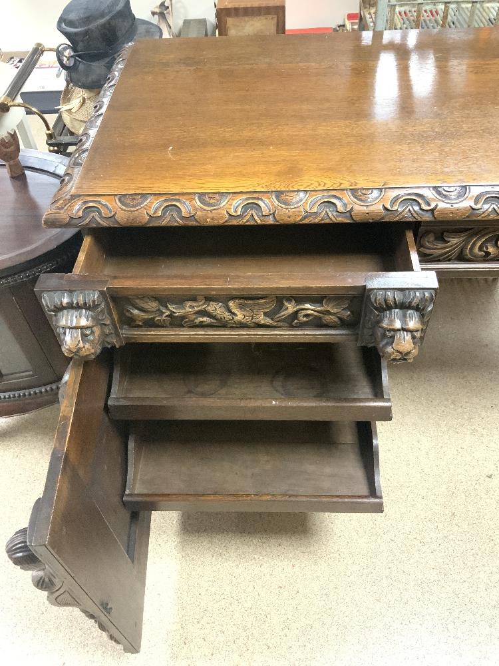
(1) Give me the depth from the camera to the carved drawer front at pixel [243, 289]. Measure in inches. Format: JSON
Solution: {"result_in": 36.0}
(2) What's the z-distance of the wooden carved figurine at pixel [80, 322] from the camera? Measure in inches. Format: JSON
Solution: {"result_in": 36.9}
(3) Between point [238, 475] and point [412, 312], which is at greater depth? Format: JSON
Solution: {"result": "point [238, 475]"}
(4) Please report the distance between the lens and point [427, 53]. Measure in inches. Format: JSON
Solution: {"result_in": 47.7}
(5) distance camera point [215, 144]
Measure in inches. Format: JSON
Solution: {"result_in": 41.3}
